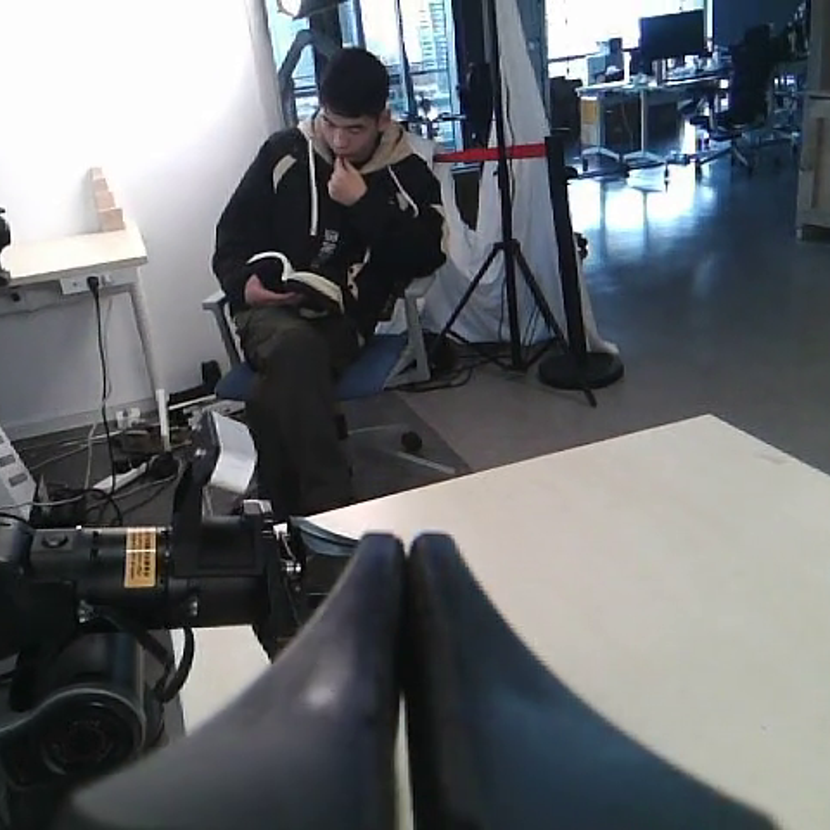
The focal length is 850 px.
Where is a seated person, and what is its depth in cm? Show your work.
Location: (325, 260)
Opposite edges: (215, 243), (389, 310)
Size in the image = sqrt((389 - 215)^2 + (310 - 243)^2) = 186 px
True size ≈ 51.0 cm
Depth = focal length * true size / size in the image = 850 * 51.0 / 186 = 233.1 cm
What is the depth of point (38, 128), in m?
2.942
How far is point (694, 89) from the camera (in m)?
5.576
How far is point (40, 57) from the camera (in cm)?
286.9
